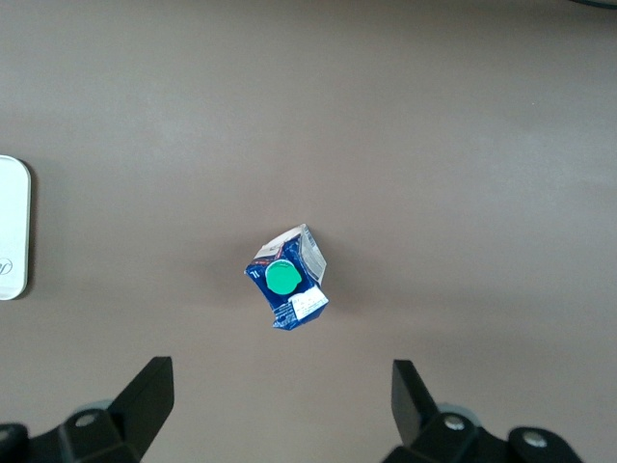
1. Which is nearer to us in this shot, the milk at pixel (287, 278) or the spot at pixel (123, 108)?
the milk at pixel (287, 278)
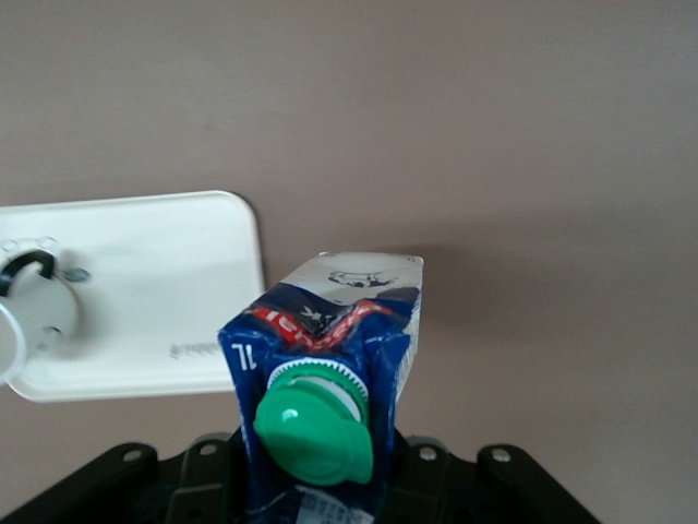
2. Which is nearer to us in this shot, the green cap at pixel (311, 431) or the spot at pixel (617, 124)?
the green cap at pixel (311, 431)
